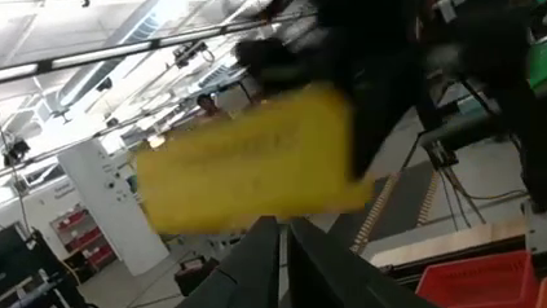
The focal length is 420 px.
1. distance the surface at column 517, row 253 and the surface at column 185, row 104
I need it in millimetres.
Close to 4728 mm.
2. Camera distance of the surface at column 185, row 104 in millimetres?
Roughly 5051 mm.
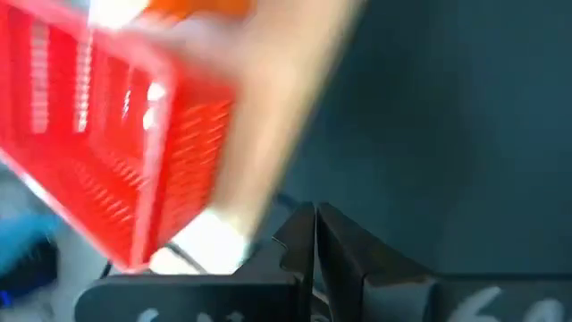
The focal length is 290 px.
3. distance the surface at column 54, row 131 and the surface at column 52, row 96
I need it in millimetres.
Close to 29 mm.
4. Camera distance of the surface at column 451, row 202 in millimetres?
Roughly 262 mm.
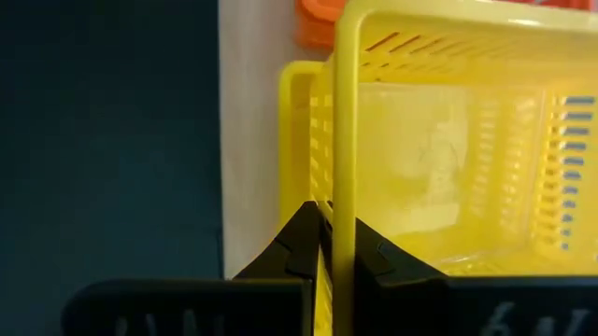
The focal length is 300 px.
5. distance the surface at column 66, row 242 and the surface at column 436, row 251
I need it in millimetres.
Close to 315 mm.
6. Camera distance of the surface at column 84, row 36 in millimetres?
Roughly 280 mm.
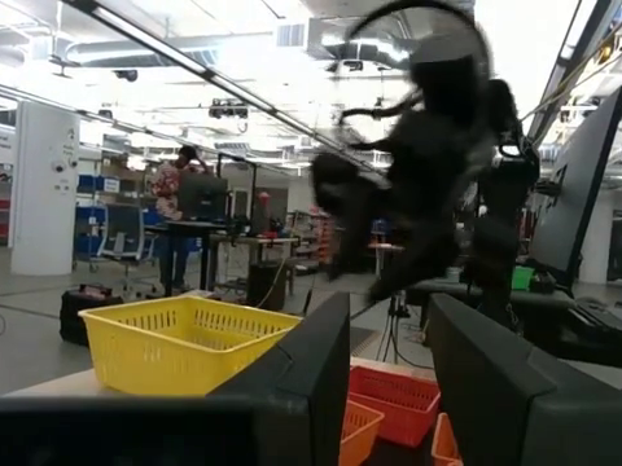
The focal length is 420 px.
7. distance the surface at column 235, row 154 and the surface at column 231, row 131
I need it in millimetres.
Close to 285 mm.
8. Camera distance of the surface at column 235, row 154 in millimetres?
Roughly 5358 mm.
